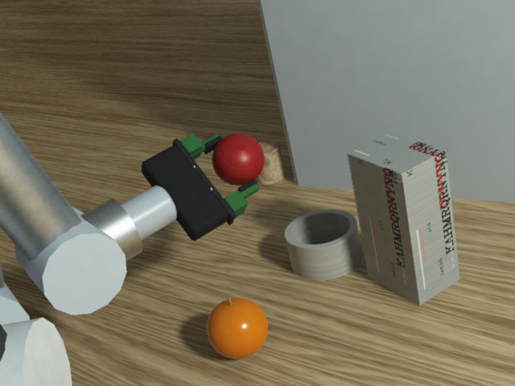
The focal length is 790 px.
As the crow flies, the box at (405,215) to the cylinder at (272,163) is 16in.
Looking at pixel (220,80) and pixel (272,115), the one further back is pixel (220,80).
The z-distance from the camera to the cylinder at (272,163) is 48in.
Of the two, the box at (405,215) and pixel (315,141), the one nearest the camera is the box at (405,215).
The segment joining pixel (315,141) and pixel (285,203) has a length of 4in.
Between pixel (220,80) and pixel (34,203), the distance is 40in.
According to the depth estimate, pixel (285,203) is 46in from the camera.
